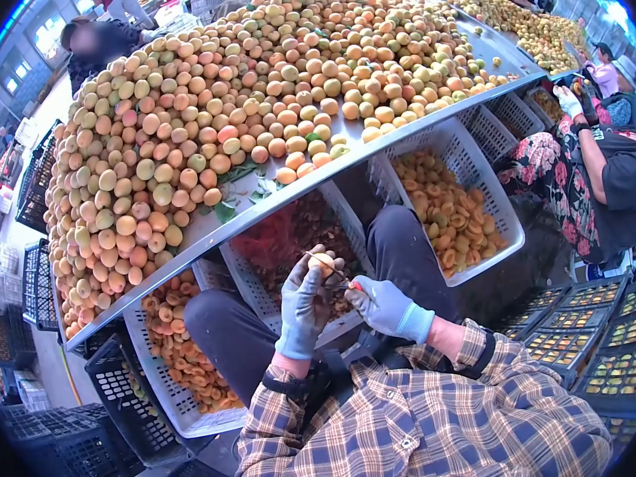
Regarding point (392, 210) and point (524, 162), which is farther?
point (524, 162)

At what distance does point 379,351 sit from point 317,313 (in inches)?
6.05

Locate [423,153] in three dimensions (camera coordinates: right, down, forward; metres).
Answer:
(0.419, -0.335, 0.863)

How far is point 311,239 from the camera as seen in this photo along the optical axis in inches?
30.80

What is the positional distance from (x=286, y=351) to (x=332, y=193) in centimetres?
46.5

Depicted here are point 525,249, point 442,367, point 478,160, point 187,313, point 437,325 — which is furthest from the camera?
point 525,249

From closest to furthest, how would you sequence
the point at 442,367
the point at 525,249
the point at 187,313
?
1. the point at 442,367
2. the point at 187,313
3. the point at 525,249

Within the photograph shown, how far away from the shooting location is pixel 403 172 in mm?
825

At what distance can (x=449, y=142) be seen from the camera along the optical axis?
79.0cm

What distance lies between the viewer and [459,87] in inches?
20.39

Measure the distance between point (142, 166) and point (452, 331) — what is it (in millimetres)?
652

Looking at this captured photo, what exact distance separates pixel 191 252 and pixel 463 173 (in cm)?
90.8

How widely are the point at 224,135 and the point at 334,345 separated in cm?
76.0

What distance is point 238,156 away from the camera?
20.74 inches

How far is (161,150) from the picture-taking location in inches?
16.68

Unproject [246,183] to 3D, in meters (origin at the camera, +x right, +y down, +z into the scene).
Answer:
(-0.164, -0.125, 0.532)

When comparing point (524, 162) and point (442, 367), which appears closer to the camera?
point (442, 367)

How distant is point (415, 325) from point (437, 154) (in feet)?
2.68

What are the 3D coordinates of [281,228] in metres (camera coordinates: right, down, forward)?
(-0.114, -0.031, 0.767)

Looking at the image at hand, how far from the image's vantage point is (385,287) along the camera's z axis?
335 mm

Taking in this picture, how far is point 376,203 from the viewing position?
2.949ft

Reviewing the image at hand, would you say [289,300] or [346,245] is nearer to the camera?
[289,300]

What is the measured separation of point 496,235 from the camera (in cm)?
65.8
